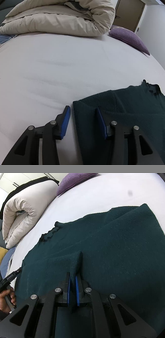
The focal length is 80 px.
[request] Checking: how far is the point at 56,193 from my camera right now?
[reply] Estimated at 20.1 inches.
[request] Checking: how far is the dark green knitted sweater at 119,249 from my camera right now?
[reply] Estimated at 4.2 inches.
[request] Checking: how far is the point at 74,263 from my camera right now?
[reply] Estimated at 5.0 inches.
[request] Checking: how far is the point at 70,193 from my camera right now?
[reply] Estimated at 15.3 inches.
